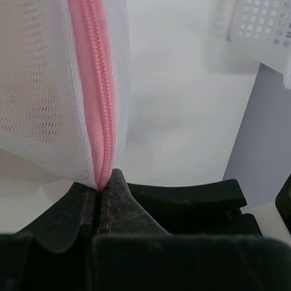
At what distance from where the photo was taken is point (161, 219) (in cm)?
22.7

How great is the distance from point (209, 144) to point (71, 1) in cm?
46.7

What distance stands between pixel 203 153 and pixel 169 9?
281 millimetres

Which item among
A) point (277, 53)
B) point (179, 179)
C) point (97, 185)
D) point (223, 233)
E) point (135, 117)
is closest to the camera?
point (97, 185)

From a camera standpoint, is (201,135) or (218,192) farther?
(201,135)

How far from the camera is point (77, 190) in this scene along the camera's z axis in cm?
11.0

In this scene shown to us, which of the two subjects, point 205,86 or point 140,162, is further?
point 205,86

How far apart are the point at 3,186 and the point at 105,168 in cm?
18.0

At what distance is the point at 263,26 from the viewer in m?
0.428

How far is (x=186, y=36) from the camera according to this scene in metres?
0.401

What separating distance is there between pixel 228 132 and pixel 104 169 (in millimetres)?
523

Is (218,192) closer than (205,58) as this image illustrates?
Yes

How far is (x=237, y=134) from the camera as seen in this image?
2.317 ft

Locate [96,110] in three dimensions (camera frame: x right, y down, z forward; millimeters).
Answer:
(-20, -14, 131)

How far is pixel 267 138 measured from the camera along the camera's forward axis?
67.5 centimetres

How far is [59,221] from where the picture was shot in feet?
0.279

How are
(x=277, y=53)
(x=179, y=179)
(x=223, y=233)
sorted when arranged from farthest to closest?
(x=179, y=179) > (x=277, y=53) > (x=223, y=233)

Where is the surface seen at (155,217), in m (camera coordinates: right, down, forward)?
(0.007, 0.048, 0.226)

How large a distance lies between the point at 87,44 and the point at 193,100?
1.160 feet

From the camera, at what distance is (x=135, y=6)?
31.4cm

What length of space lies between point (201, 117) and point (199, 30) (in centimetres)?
13.9

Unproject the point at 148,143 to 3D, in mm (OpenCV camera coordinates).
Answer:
(3, -3, 427)

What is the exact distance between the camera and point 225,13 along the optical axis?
44.8 centimetres
